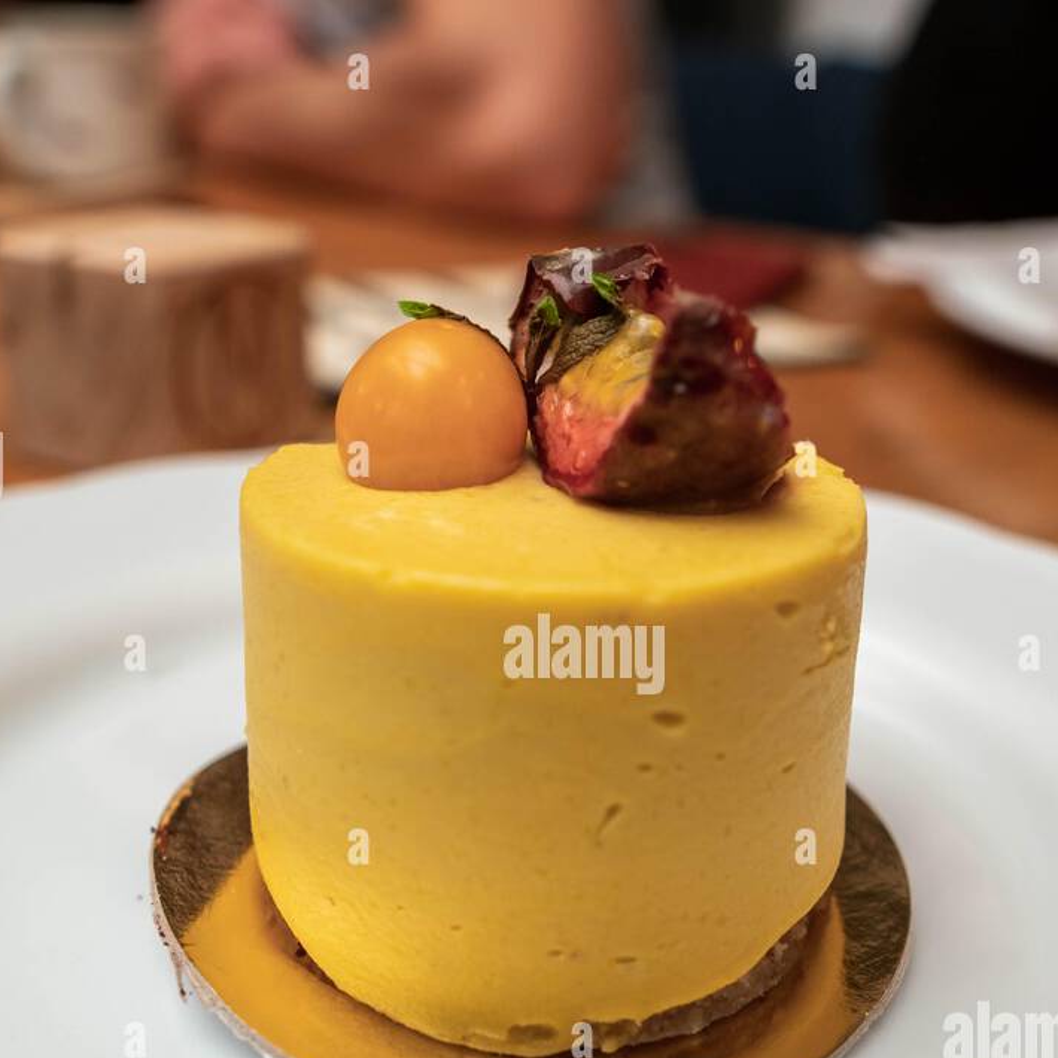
how wide is the cake topping at (x=644, y=385), more than 6.6 centimetres? Return a boolean. false
Tell me how far it is between the mango mousse cake at (x=553, y=669) and the cake topping at (x=644, y=385). 3 centimetres
What's the grasp width for the mango mousse cake at (x=553, y=669)? 6 centimetres
